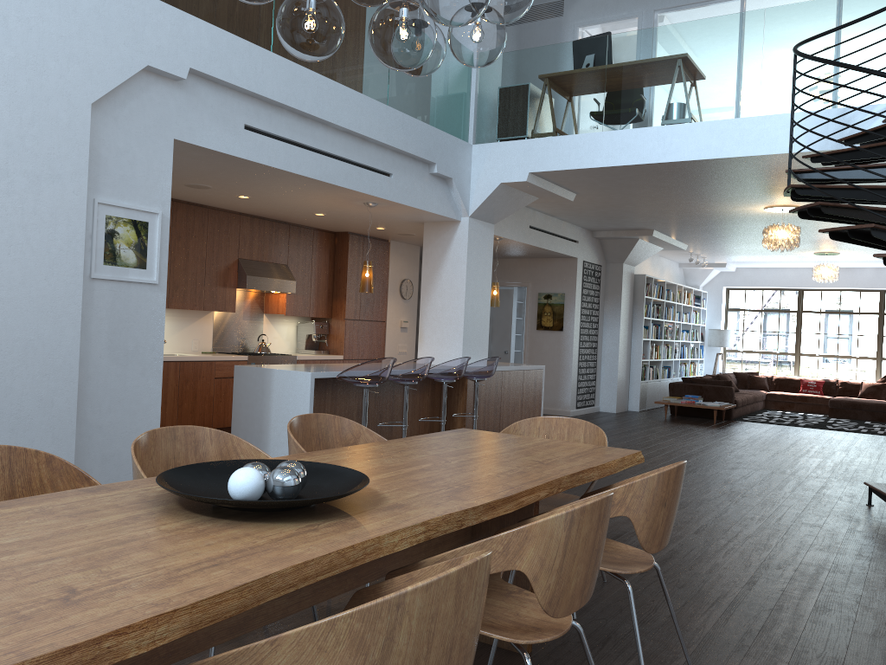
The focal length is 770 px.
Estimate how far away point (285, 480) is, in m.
2.084
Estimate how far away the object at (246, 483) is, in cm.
210.6
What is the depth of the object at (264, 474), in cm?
220.9
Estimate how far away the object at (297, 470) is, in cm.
223.6
